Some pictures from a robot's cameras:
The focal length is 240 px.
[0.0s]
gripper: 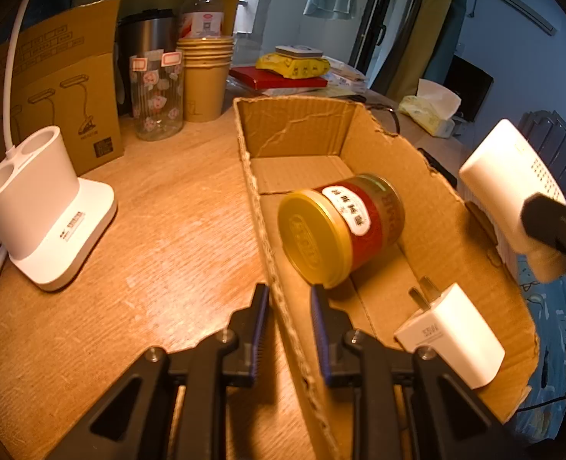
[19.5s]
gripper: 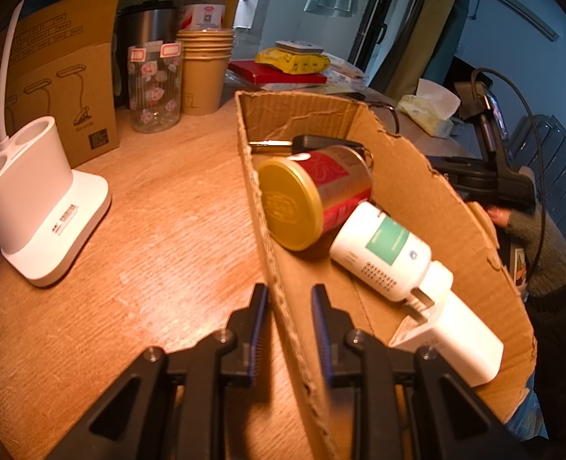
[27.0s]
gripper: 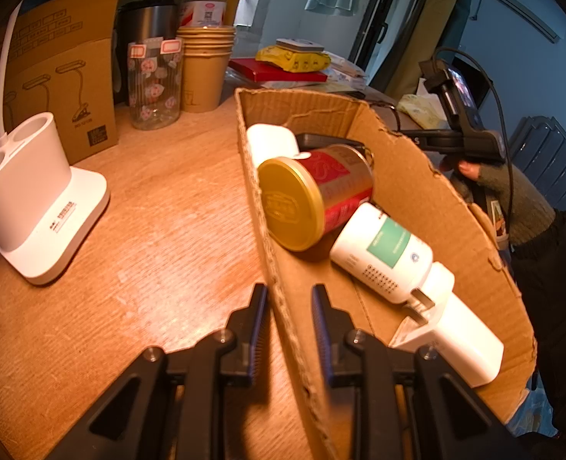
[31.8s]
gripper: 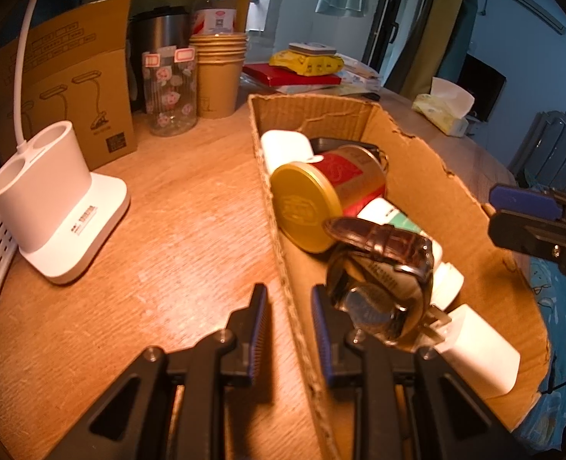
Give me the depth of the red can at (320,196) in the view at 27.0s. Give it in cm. Roughly 11.7 cm
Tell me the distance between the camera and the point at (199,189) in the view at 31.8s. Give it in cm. Roughly 18.6 cm
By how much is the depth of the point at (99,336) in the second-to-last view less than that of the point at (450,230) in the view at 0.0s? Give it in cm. 3.8 cm
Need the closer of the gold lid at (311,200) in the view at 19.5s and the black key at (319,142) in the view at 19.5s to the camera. The gold lid
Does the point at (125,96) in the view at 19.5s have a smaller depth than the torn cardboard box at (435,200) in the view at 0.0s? No
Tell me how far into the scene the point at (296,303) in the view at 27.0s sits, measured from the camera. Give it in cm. Roughly 13.2 cm
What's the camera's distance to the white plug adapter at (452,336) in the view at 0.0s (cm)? Roughly 8.0 cm
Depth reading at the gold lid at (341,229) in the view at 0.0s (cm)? Roughly 10.7 cm
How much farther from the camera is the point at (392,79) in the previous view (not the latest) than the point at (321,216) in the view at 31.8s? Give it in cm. 76.7 cm
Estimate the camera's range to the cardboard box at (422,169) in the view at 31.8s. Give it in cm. Roughly 15.6 cm
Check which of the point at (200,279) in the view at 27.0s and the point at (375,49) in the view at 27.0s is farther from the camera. The point at (375,49) in the view at 27.0s
